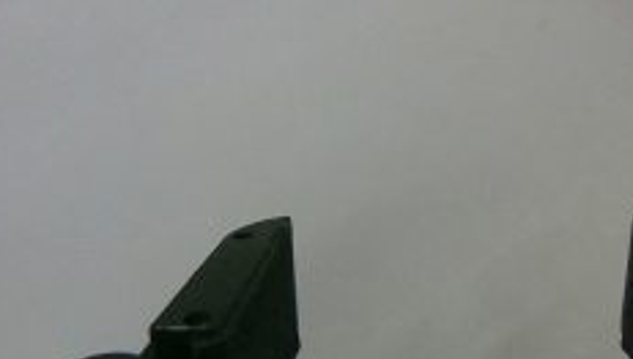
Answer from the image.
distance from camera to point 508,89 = 21.2 cm.
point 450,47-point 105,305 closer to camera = Point 105,305.
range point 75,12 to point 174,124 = 9.8 cm.
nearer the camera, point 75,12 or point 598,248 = Point 598,248.
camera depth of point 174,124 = 22.9 cm.
